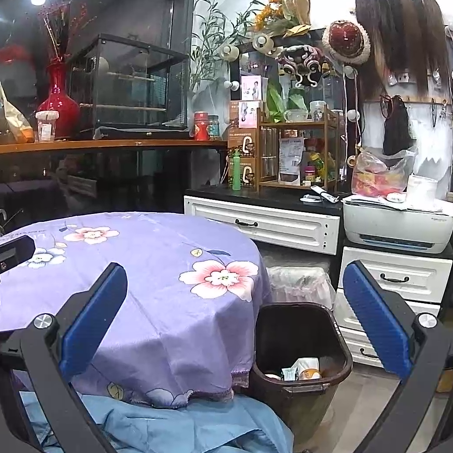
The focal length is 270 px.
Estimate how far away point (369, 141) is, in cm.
117.0
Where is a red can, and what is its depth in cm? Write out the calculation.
Position in the image: (201, 116)
Endpoints: (201, 111), (201, 140)
Size in the image = 140 - 111 = 29 px
Actual size ~ 16.3 cm
Depth = focal length * actual size / size in the image = 270 * 16.3 / 29 = 151.8 cm
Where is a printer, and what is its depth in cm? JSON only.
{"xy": [377, 221], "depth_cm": 80.3}
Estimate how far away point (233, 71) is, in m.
1.548
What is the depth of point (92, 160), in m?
2.348
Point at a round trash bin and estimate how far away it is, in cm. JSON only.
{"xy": [294, 330], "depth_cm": 66.9}
